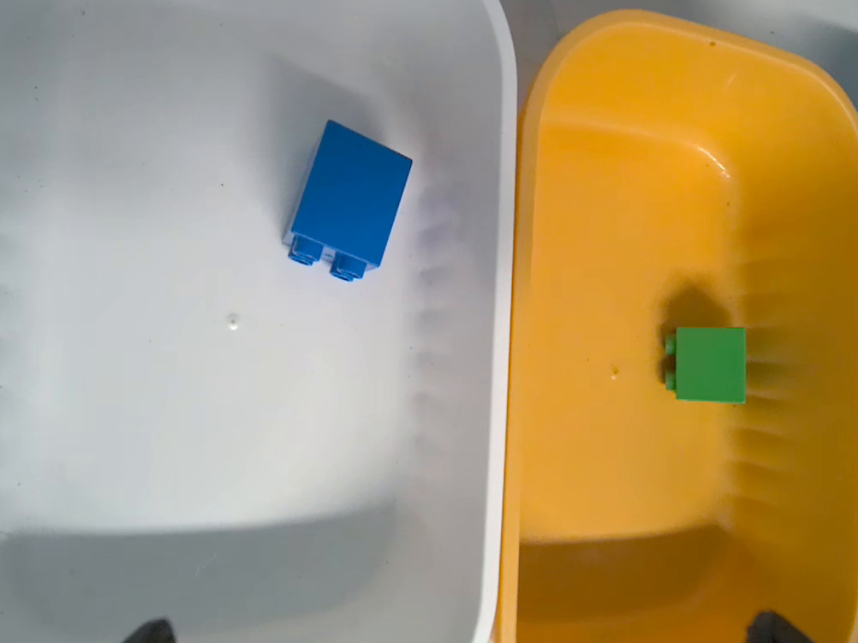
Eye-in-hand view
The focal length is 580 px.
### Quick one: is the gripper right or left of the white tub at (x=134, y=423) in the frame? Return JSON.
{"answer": "right"}

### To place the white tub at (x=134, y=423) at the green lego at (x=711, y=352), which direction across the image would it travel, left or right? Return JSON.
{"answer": "right"}

